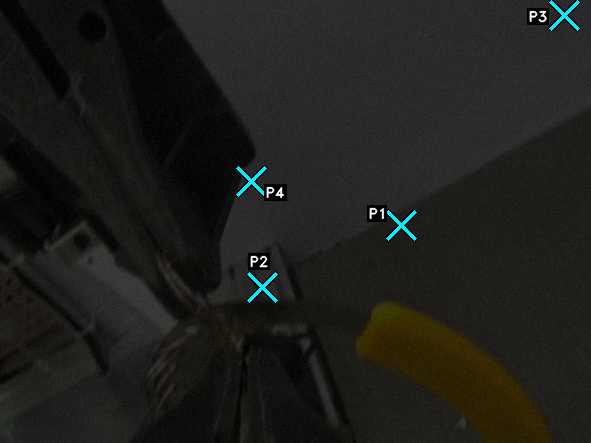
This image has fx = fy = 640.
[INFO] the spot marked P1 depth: 822 mm
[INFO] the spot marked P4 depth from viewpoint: 853 mm
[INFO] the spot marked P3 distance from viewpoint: 816 mm
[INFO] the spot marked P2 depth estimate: 848 mm
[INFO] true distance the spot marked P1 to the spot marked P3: 315 mm
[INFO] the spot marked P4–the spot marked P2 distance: 141 mm
